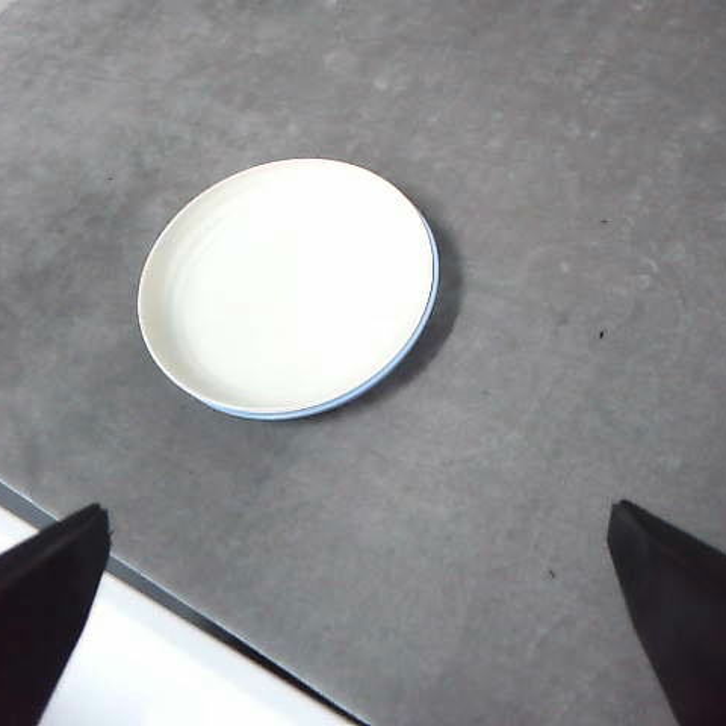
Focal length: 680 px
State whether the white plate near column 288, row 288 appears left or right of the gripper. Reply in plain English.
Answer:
Relative to the end effector, the white plate falls on the left.
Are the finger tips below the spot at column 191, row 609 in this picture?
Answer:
No.
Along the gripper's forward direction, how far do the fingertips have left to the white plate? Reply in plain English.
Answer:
Counting only the direction the gripper points, the white plate is ahead of the jaw tips by 36.3 cm.
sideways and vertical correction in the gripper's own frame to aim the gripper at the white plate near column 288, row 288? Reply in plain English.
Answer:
The in-plane displacement from the gripper axis to the white plate near column 288, row 288 amounts to 5.0 cm left and 5.4 cm down.
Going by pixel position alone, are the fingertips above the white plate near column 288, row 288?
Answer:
No.
